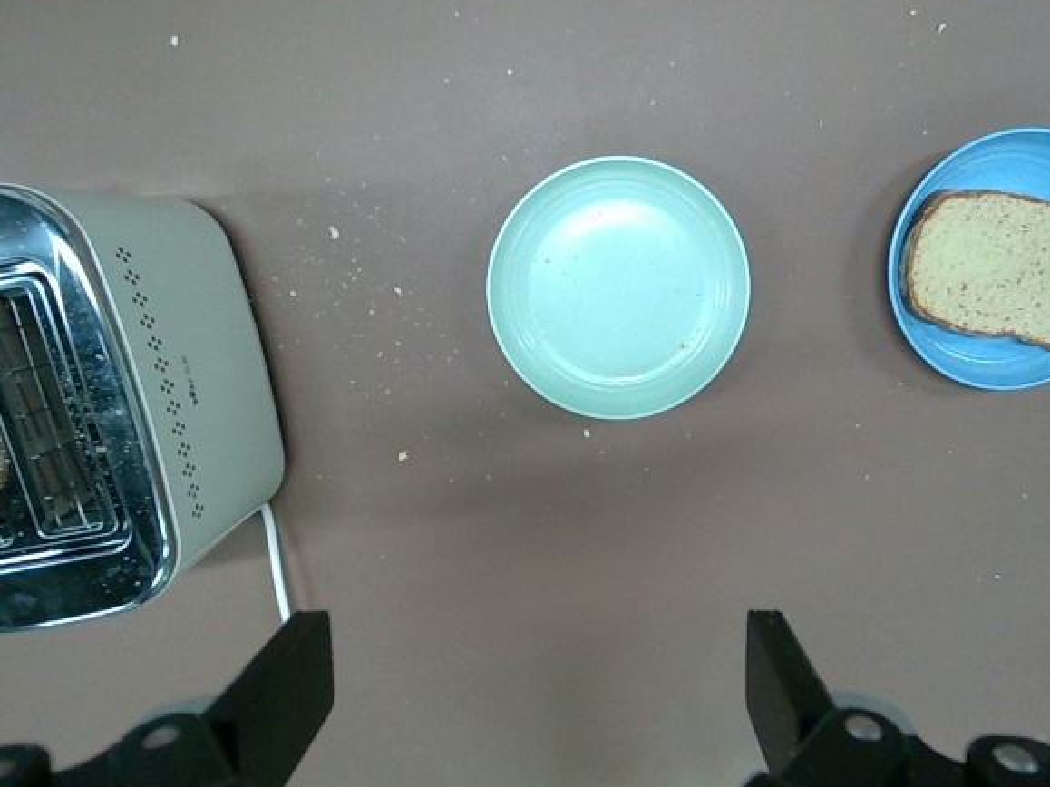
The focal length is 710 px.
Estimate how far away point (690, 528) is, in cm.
58.7
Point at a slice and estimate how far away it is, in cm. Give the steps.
Pixel: (998, 260)
Edge pixels: (986, 337), (1012, 194)
Size in the image = √((1012 - 986)² + (337 - 194)²) = 145 px
True size ≈ 10.8 cm
Distance = focal length · true size / size in the image = 710 · 10.8 / 145 = 52.9 cm
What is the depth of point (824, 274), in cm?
55.2
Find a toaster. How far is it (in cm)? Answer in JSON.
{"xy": [142, 441], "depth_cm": 38.6}
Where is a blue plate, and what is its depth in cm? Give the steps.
Pixel: (1041, 162)
Edge pixels: (1017, 129), (1017, 388)
Size in the image = 388 - 129 = 259 px
True size ≈ 19.8 cm
Distance = focal length · true size / size in the image = 710 · 19.8 / 259 = 54.3 cm
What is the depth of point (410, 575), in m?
0.591
